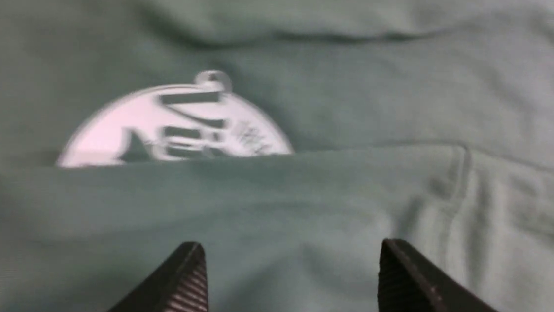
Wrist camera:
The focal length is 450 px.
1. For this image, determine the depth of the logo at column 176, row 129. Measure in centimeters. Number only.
15.2
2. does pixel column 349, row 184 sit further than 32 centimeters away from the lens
No.
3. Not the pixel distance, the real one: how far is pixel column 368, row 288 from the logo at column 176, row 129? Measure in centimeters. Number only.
9.4
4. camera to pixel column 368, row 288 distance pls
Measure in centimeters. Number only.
17.2
